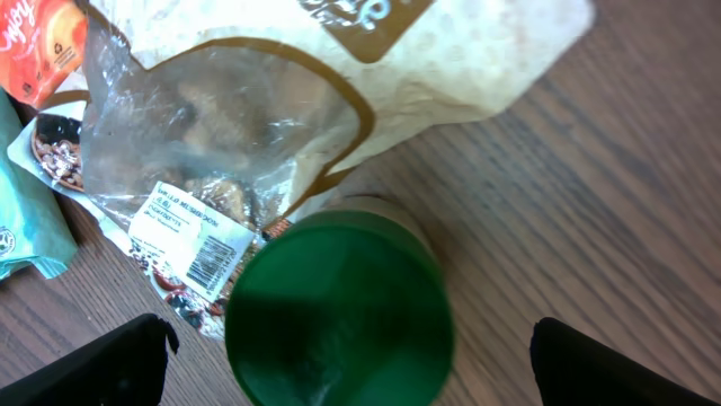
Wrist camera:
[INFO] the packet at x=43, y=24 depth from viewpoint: 165 mm
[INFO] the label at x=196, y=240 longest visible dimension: 49 mm
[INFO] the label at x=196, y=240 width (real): 33 mm
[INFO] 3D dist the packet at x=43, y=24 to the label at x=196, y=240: 121 mm
